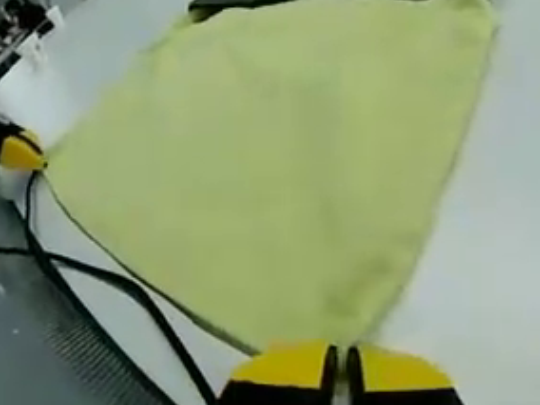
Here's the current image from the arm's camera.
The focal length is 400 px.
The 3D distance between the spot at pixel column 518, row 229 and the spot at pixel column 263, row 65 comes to 19.6 centimetres.
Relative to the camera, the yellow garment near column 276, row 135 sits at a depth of 20.3 centimetres.
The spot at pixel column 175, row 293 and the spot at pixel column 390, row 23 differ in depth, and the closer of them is the spot at pixel column 175, row 293.
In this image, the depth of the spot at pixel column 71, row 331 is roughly 18.8 centimetres.
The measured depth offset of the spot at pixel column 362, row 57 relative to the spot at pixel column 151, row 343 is 5.2 centimetres.
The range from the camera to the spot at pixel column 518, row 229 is 11.5 centimetres.
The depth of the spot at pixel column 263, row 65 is 25.8 centimetres.
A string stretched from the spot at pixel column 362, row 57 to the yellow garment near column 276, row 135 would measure 6.8 centimetres.
